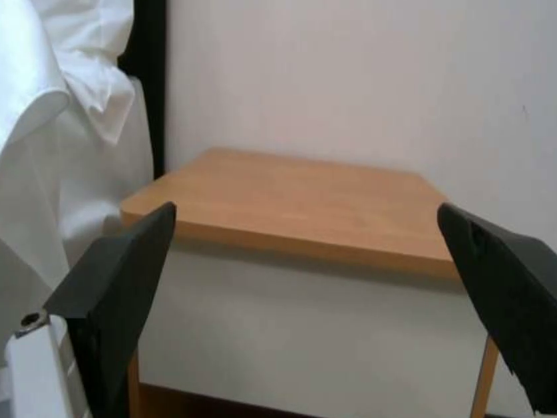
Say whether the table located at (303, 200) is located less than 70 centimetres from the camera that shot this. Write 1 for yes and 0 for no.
1

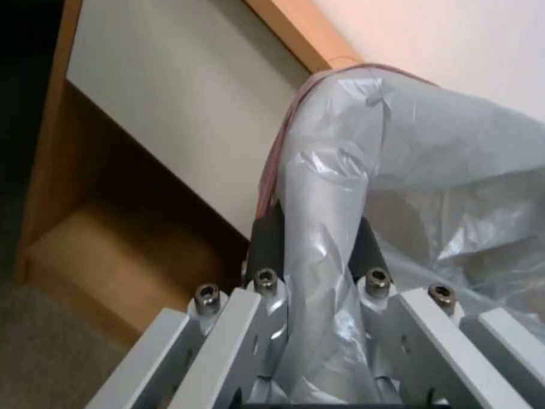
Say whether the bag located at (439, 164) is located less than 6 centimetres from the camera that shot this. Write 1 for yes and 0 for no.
0

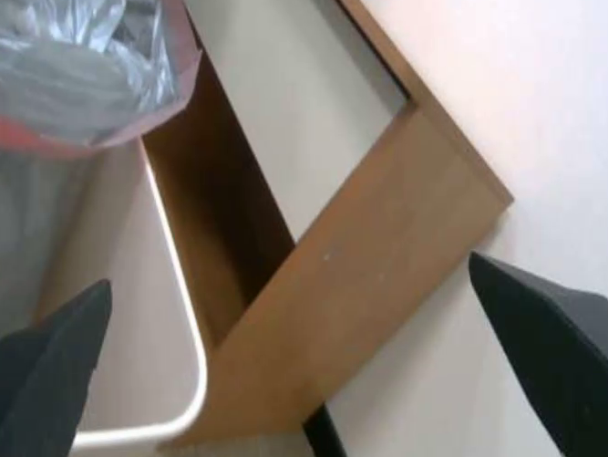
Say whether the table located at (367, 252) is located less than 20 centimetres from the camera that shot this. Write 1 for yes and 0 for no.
0

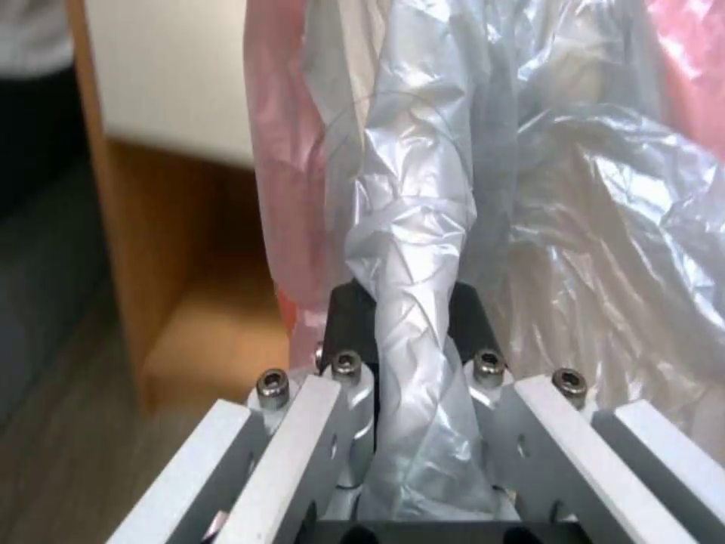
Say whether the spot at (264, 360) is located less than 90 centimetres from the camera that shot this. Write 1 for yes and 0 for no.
1

